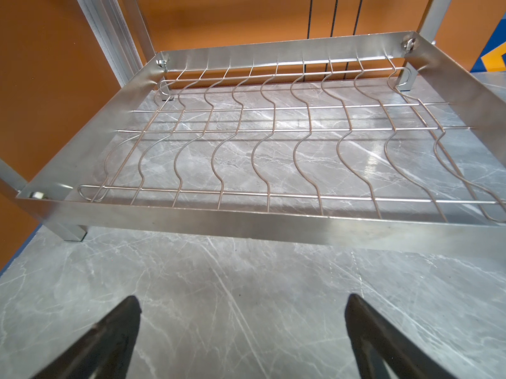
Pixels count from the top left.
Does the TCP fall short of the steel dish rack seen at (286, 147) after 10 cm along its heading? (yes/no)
Yes
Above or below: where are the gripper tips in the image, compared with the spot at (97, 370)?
Above
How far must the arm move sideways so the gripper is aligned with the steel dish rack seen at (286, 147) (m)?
right by 0.052
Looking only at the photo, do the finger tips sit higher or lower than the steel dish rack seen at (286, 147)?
Lower
